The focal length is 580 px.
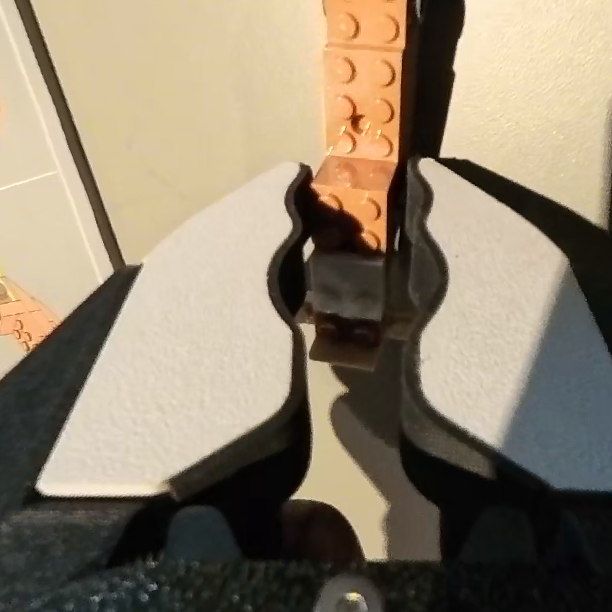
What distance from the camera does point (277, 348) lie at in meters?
0.081

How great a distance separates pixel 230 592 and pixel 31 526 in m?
0.024

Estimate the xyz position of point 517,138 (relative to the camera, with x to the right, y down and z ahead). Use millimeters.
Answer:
(51, -41, 131)

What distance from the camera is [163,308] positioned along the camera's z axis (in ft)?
0.290

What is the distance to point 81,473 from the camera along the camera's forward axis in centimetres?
7.0

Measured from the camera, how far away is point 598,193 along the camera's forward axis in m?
0.129

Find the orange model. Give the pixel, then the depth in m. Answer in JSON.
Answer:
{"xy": [367, 78], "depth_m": 0.112}

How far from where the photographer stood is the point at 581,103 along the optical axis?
0.123 m

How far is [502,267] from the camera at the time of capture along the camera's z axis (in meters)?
0.091

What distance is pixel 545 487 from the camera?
0.064 metres

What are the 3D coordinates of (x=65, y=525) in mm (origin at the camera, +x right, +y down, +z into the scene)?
(-24, 21, 66)

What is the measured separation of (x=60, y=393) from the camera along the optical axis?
7.8 cm
